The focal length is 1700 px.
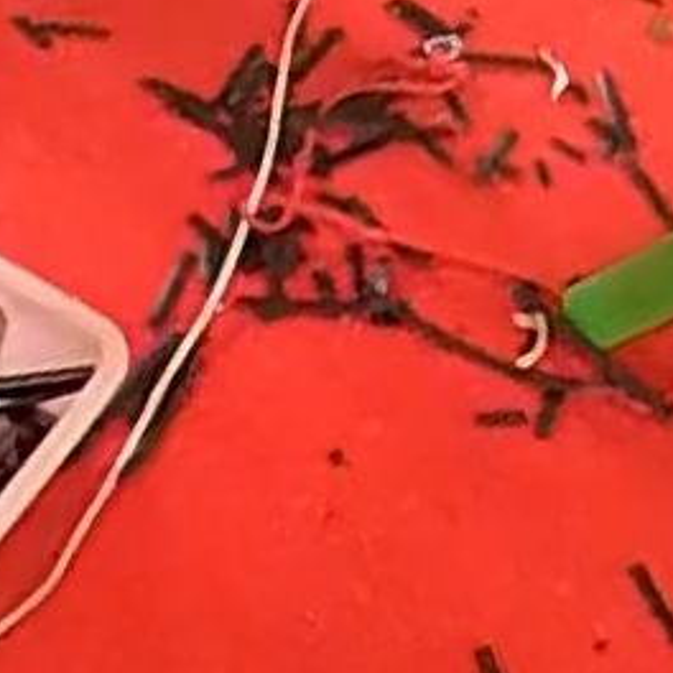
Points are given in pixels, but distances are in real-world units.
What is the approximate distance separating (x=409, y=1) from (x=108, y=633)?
18.85 inches

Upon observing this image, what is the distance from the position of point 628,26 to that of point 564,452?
0.351 m

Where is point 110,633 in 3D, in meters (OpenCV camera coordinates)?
(-0.111, 0.146, 0.849)

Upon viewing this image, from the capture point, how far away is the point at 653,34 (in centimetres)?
115.3

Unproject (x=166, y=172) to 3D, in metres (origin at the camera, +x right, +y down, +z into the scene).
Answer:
(-0.100, -0.097, 0.999)

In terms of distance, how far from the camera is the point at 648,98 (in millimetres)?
1111

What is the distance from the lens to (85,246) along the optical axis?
0.958m

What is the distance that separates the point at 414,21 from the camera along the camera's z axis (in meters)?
1.105

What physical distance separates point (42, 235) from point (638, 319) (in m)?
0.338

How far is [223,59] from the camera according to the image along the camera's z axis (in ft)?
3.458

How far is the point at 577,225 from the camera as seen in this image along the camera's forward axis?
105.9cm

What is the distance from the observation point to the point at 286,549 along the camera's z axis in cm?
89.7

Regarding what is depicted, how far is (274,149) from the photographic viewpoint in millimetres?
1003

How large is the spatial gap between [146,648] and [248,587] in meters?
0.061

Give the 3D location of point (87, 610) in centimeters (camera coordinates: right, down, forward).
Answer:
(-12.3, 13.5, 85.0)

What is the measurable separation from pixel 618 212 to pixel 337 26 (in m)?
0.214

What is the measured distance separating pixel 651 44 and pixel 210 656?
536mm

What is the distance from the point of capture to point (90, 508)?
86.7 cm
